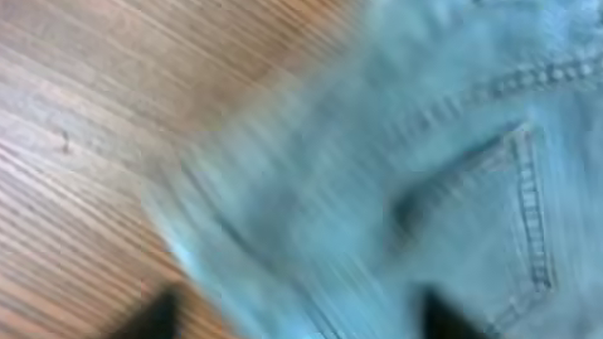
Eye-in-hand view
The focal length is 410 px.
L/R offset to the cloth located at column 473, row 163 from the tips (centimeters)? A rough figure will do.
8 right
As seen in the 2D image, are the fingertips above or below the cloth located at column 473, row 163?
below
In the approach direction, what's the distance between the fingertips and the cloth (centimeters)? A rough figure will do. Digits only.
10
